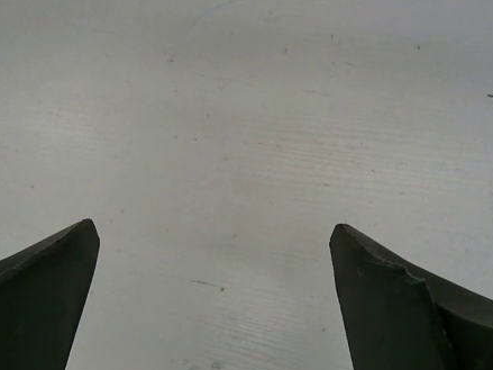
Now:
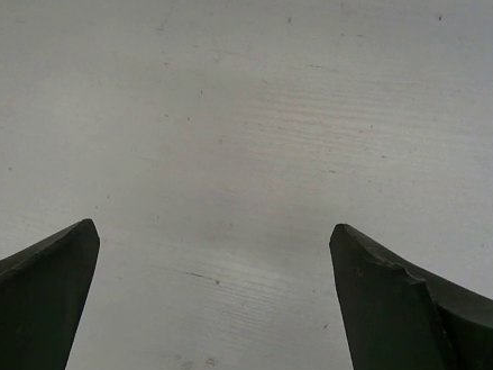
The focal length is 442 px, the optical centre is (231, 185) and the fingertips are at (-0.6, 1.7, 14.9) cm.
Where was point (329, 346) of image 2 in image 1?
[328, 349]
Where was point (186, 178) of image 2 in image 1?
[193, 193]
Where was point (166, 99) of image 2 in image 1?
[175, 122]
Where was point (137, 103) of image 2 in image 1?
[149, 125]
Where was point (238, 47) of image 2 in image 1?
[240, 75]
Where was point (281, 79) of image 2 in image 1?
[279, 102]
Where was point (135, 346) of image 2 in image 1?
[143, 351]
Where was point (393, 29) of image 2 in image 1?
[378, 58]
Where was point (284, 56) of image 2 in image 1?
[281, 83]
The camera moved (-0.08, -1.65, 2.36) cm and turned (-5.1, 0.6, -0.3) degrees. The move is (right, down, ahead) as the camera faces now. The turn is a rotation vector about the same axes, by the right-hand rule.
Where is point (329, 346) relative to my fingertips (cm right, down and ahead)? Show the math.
Same point in image 1: (328, 349)
Lens distortion: small
Without the rotation = (328, 349) rotated by (5.1, -0.6, 0.3) degrees = (320, 306)
Disparity in y = 306 − 346 = -40 px
Pixels from centre = 306 − 185 = 121 px
Depth = (focal length × move down − pixels from centre × move ahead) ÷ disparity = (442 × (-1.65) − 121 × 2.36) ÷ (-40) = (-729.3 − 285.56) ÷ (-40) = -1014.86 ÷ (-40) = 25.4 cm
Right of the camera = (x − centre x) × depth ÷ focal length = (329 − 231) × 25.4 ÷ 442 = 5.6 cm
Down from the camera = (y − centre y) × depth ÷ focal length = (346 − 185) × 25.4 ÷ 442 = 9.3 cm
Offset = (right, down, depth) − fingertips = (5.6, 9.3, 25.4) − (-0.6, 1.7, 14.9) = (6.2, 7.6, 10.5) cm
Would closing now pinch that exact spot? no
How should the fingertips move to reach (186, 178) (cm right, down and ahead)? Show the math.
Same point in image 1: (193, 193)
Lens distortion: small
Without the rotation = (193, 193) rotated by (5.1, -0.6, 0.3) degrees = (188, 153)
Disparity in y = 153 − 178 = -25 px
Pixels from centre = 153 − 185 = -32 px
Depth = (focal length × move down − pixels from centre × move ahead) ÷ disparity = (442 × (-1.65) − (-32) × 2.36) ÷ (-25) = (-729.3 − (-75.52)) ÷ (-25) = -653.78 ÷ (-25) = 26.2 cm
Right of the camera = (x − centre x) × depth ÷ focal length = (186 − 231) × 26.2 ÷ 442 = -2.7 cm
Down from the camera = (y − centre y) × depth ÷ focal length = (178 − 185) × 26.2 ÷ 442 = -0.4 cm
Offset = (right, down, depth) − fingertips = (-2.7, -0.4, 26.2) − (-0.6, 1.7, 14.9) = (-2.1, -2.1, 11.3) cm
Would closing now pinch that exact spot? no
